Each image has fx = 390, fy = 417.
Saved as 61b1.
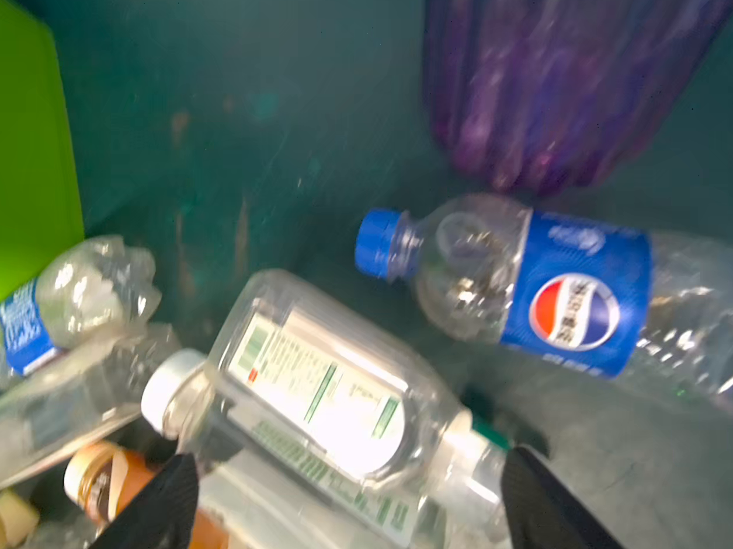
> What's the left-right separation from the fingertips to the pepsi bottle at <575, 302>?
Right by 9 centimeters.
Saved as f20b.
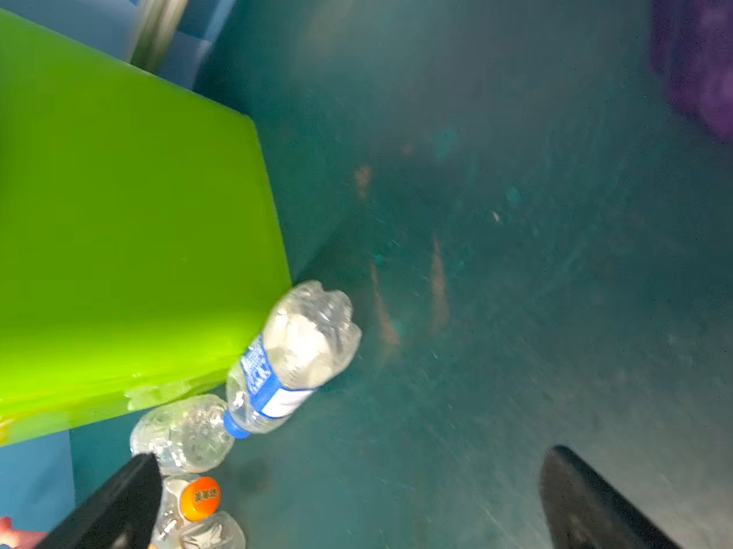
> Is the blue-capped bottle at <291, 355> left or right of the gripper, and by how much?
Left by 3 centimeters.
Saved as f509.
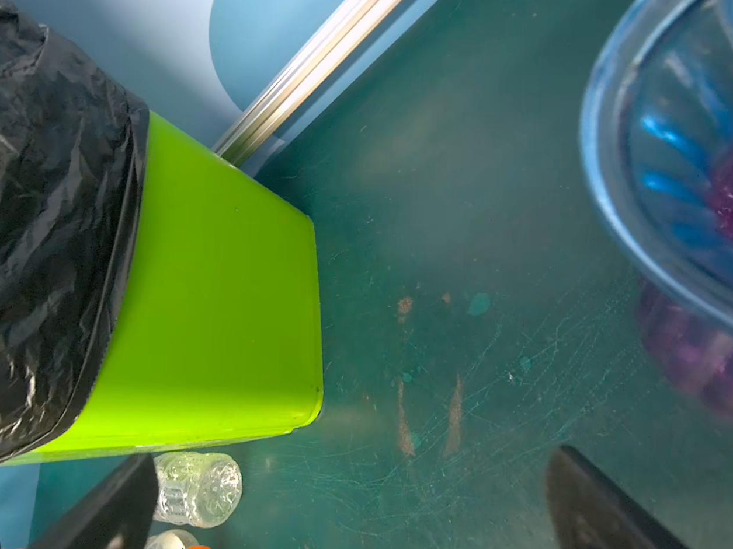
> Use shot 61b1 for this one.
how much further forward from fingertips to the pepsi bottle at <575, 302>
5 centimeters.
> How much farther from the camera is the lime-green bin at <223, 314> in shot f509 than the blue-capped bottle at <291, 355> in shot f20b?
7 centimeters.
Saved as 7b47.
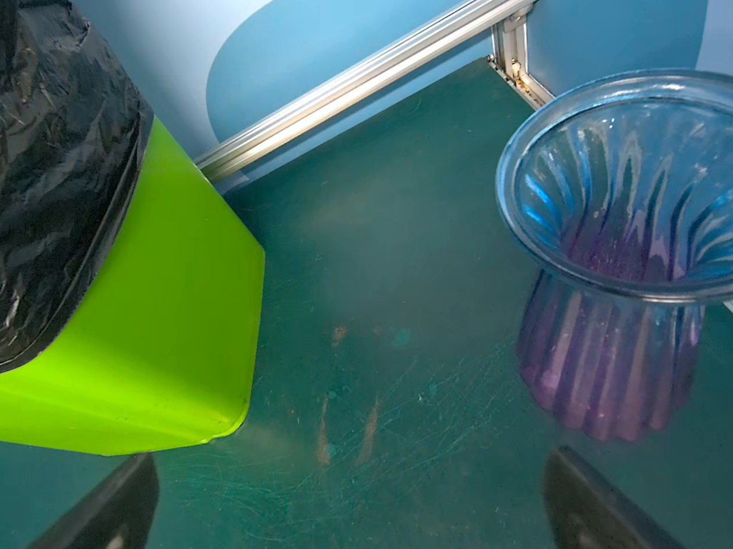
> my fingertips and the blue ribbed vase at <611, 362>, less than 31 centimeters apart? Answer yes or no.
Yes.
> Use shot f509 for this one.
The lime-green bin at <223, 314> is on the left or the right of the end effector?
Left.
